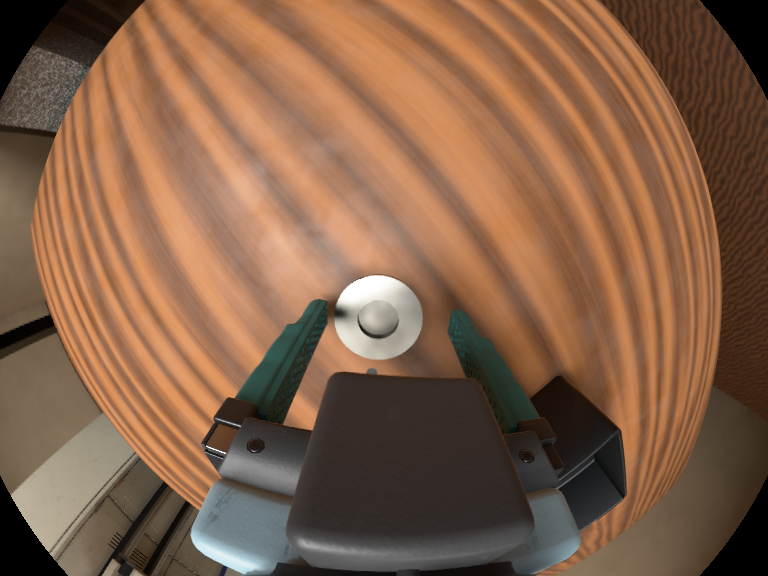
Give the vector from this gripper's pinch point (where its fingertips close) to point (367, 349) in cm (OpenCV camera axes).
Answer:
(-1.5, 2.4, 0.9)

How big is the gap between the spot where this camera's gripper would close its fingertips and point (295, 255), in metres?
0.077

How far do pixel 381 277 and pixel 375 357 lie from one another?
57 millimetres

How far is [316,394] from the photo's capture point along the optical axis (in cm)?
19.4

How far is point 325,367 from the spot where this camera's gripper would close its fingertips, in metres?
0.068

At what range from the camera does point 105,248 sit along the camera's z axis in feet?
0.551

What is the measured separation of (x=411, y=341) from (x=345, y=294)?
0.056m

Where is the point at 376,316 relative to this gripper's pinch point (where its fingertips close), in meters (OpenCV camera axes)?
(-0.009, 0.001, 0.012)

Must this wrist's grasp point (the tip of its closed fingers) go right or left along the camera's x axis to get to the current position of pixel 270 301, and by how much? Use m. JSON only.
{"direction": "left", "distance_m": 0.087}

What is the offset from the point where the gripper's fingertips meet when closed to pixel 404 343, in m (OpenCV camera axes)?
(0.011, 0.020, 0.008)

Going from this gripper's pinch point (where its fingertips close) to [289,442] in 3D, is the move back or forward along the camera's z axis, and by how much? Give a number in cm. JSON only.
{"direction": "back", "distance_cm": 11.6}

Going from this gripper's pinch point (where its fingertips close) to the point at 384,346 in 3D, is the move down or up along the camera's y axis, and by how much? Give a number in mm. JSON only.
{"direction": "down", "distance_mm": 22}

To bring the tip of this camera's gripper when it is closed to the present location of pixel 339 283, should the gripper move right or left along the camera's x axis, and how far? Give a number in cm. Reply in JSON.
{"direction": "left", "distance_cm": 3.4}

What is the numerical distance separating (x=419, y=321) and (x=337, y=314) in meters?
0.056

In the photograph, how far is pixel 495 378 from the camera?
3.80 inches

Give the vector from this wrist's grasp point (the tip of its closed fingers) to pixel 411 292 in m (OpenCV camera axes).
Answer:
(0.015, -0.016, 0.001)

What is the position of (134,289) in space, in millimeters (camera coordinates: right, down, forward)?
(-258, 2, 178)

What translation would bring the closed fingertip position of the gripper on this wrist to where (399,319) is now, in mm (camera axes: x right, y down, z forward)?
(7, 2, 4)

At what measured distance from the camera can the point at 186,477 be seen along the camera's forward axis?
0.786 ft

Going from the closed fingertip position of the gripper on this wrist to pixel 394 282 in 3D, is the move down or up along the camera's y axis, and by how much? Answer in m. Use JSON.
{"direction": "up", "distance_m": 0.022}
